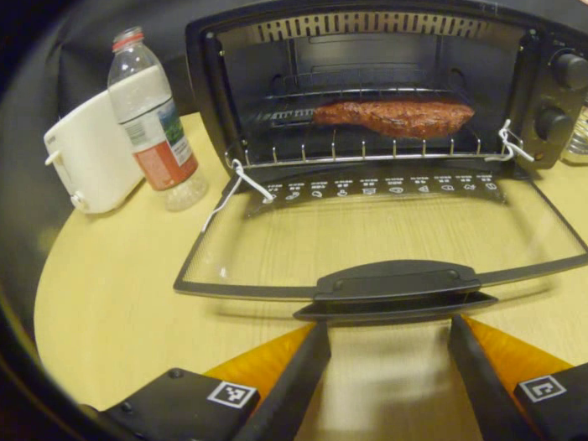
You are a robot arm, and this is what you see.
Operator: How far off is the point located at (392, 283) from whoever took this picture (cm)? No need to be exact. Leave out the unit.
Robot: 14
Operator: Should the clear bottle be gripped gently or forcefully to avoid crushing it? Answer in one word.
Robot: Gently
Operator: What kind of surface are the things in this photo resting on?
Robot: A pale yellow, wood-look tabletop
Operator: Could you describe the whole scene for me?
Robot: A black toaster oven sits on a light tabletop with its glass door folded down, and a reddish-brown item that looks like a piece of meat rests on the rack inside. To the left are a clear bottle with a red cap and a white appliance that looks like a toaster. Two gripper fingers with black and orange parts reach in from the bottom of the view.
